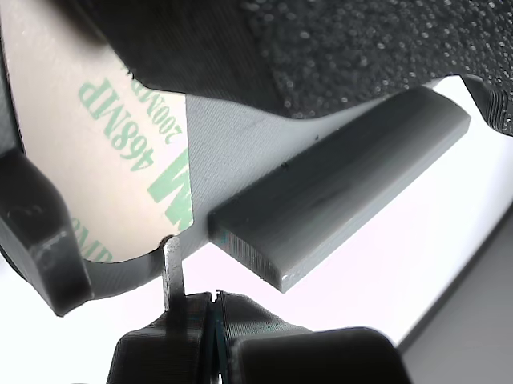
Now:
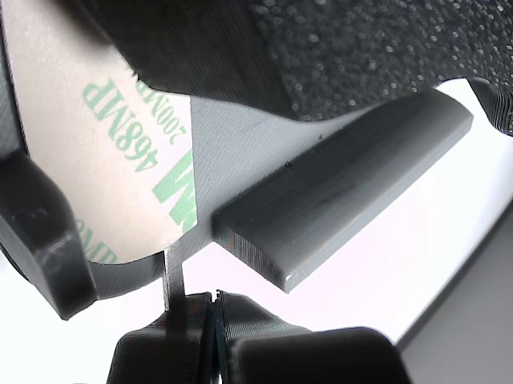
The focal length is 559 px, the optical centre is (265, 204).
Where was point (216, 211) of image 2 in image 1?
[213, 211]
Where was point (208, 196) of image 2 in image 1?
[204, 196]
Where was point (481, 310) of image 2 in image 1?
[481, 312]
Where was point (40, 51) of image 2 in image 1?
[36, 50]
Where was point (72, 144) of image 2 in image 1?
[68, 143]
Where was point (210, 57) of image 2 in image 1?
[202, 54]
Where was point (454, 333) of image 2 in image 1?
[453, 335]
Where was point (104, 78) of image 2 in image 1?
[100, 77]
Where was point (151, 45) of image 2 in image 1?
[145, 43]
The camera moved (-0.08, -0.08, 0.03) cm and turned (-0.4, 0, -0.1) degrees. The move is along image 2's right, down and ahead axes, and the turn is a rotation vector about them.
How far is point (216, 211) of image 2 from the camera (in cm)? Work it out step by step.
Same point in image 1: (213, 211)
Lens distortion: small
With the camera's turn undone = (213, 211) rotated by (0.4, 0, 0.1) degrees = (213, 207)
Shift in y = 207 - 211 = -4 px, too small to triangulate
Depth by eye ~ 11.4 cm
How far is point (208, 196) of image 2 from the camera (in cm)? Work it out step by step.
Same point in image 1: (204, 196)
Lens distortion: small
With the camera's turn undone = (204, 196) rotated by (0.4, 0, 0.1) degrees = (204, 192)
Shift in x = 204 - 208 = -4 px, too small to triangulate
Depth by eye ~ 10.9 cm
